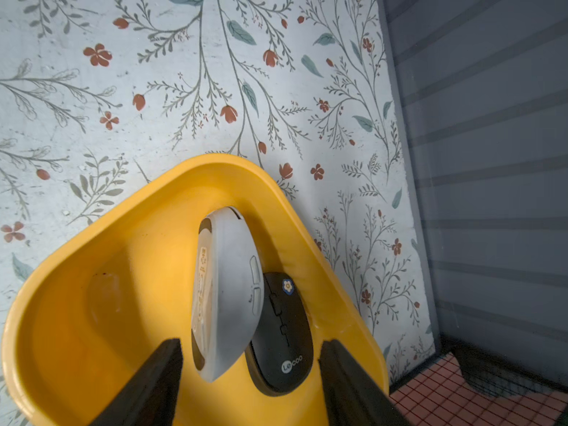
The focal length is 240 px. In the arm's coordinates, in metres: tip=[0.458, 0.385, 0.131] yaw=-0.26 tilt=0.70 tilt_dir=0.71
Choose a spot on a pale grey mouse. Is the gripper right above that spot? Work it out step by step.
Pale grey mouse: at (229, 293)
Where the gripper would land: (218, 316)
Offset right in the image ≈ 0.005 m
Offset up in the image ≈ 0.011 m
Image right, in the arm's axes = (cos(yaw), sin(yaw)) = (cos(-0.26), sin(-0.26)) = (0.966, -0.257)
Image up, in the arm's axes = (-sin(yaw), cos(yaw)) = (0.257, 0.966)
Move = offset right × image right + offset up × image up = 0.005 × (0.966, -0.257) + 0.011 × (0.257, 0.966) = (0.008, 0.009) m
New position = tip + move = (0.458, 0.385) + (0.008, 0.009) = (0.466, 0.394) m
Length of the move = √(0.008² + 0.009²) = 0.012 m
Lined up (within 0.02 m)? 0.012 < 0.02, so yes
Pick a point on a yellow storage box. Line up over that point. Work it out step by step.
Yellow storage box: at (142, 196)
Where the gripper would land: (218, 316)
Offset right in the image ≈ -0.042 m
Offset up in the image ≈ 0.061 m
Image right, in the arm's axes = (cos(yaw), sin(yaw)) = (cos(-0.26), sin(-0.26)) = (0.966, -0.257)
Image up, in the arm's axes = (-sin(yaw), cos(yaw)) = (0.257, 0.966)
Move = offset right × image right + offset up × image up = -0.042 × (0.966, -0.257) + 0.061 × (0.257, 0.966) = (-0.025, 0.070) m
New position = tip + move = (0.458, 0.385) + (-0.025, 0.070) = (0.433, 0.455) m
Length of the move = √((-0.025)² + 0.070²) = 0.074 m
Already lined up (within 0.02 m)? 0.074 ≥ 0.02, so no
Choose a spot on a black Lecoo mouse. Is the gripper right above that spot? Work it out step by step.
Black Lecoo mouse: at (281, 331)
Where the gripper would land: (218, 316)
Offset right in the image ≈ 0.063 m
Offset up in the image ≈ -0.027 m
Image right, in the arm's axes = (cos(yaw), sin(yaw)) = (cos(-0.26), sin(-0.26)) = (0.966, -0.257)
Image up, in the arm's axes = (-sin(yaw), cos(yaw)) = (0.257, 0.966)
Move = offset right × image right + offset up × image up = 0.063 × (0.966, -0.257) + (-0.027) × (0.257, 0.966) = (0.054, -0.042) m
New position = tip + move = (0.458, 0.385) + (0.054, -0.042) = (0.512, 0.343) m
Length of the move = √(0.054² + (-0.042)²) = 0.068 m
Lined up (within 0.02 m)? 0.068 ≥ 0.02, so no
